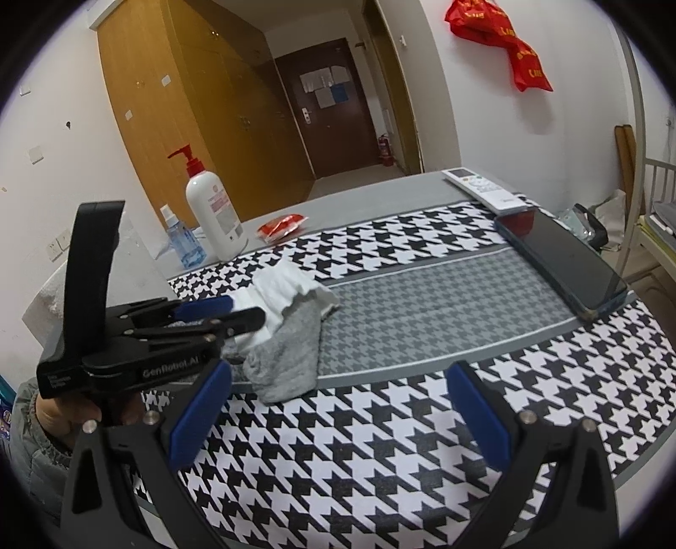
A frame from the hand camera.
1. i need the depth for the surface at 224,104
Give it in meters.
The surface at 224,104 appears at a camera distance of 1.309 m.
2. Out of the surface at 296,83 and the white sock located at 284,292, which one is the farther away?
From the camera's viewpoint, the farther of the surface at 296,83 and the white sock located at 284,292 is the surface at 296,83.
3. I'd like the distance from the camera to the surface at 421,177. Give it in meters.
The z-distance from the camera to the surface at 421,177 is 0.439 m.
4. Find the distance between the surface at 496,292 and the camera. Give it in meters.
The distance from the camera to the surface at 496,292 comes out to 0.187 m.
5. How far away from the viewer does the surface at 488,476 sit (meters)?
Along the camera's viewing axis, the surface at 488,476 is 0.091 m out.
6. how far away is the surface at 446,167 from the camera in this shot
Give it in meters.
The surface at 446,167 lies at roughly 1.302 m from the camera.
